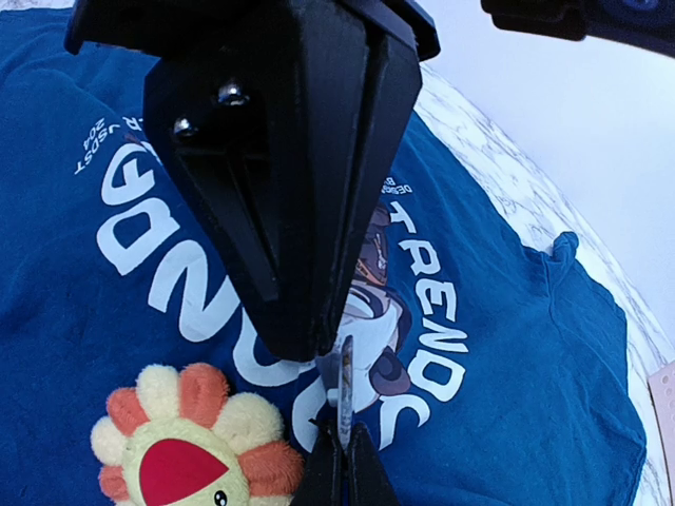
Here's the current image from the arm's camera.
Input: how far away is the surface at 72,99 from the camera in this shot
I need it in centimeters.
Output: 16.2 centimeters.
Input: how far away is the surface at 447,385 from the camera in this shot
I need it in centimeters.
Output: 16.9 centimeters.
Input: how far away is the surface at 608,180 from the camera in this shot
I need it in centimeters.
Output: 43.5 centimeters.
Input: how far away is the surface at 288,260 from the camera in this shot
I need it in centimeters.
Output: 7.4 centimeters.
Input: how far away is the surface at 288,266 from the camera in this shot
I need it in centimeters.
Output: 7.5 centimeters.
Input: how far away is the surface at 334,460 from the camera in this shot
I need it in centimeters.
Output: 7.2 centimeters.
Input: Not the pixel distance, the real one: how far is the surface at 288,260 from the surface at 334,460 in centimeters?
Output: 4.6 centimeters.
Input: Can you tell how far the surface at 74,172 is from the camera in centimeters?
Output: 14.3 centimeters.
